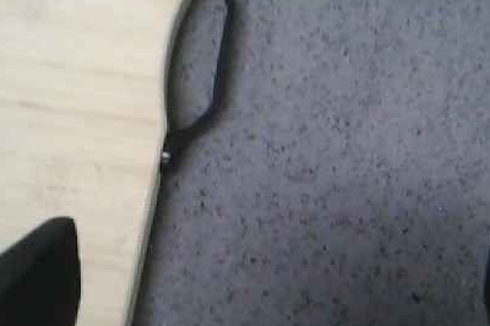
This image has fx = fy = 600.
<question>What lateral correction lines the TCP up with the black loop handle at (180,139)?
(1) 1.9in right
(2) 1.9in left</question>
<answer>(2) 1.9in left</answer>
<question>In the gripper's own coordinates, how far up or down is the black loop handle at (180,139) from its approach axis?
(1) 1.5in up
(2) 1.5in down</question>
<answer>(2) 1.5in down</answer>
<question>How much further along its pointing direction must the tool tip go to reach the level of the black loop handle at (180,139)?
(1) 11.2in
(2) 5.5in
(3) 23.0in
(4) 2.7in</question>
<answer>(2) 5.5in</answer>
